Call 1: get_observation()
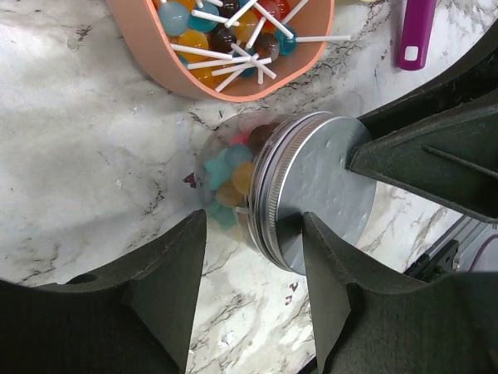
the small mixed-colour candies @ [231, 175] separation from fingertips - 2.6 centimeters
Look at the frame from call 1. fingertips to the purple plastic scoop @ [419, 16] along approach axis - 19.8 centimeters
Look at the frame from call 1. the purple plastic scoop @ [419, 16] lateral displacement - Right: 13.5 centimeters
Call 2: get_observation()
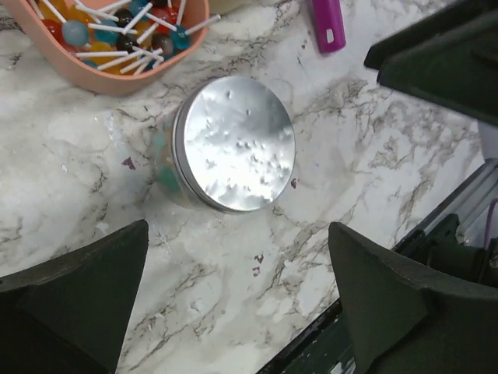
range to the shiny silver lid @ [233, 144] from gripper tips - 5.6 centimeters
